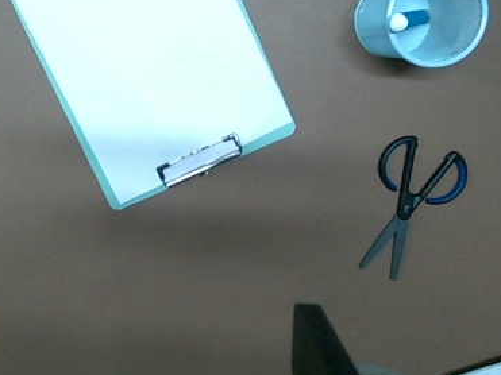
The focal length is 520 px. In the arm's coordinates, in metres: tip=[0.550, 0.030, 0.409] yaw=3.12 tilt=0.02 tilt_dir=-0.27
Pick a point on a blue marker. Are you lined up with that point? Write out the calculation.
Blue marker: pixel (401, 23)
Going straight down, the gripper lands at: (172, 138)
Offset right in the picture ≈ 0.198 m
Offset up in the picture ≈ 0.111 m
Picture right, in the arm's axes = (cos(yaw), sin(yaw)) = (cos(3.12), sin(3.12)) = (-1.000, 0.022)
Picture up, in the arm's axes = (-sin(yaw), cos(yaw)) = (-0.022, -1.000)
Move = offset right × picture right + offset up × picture up = 0.198 × (-1.000, 0.022) + 0.111 × (-0.022, -1.000) = (-0.200, -0.107) m
New position = tip + move = (0.550, 0.030) + (-0.200, -0.107) = (0.350, -0.077) m
Length of the move = √((-0.200)² + (-0.107)²) = 0.227 m
Lined up (within 0.02 m)? 0.227 ≥ 0.02, so no
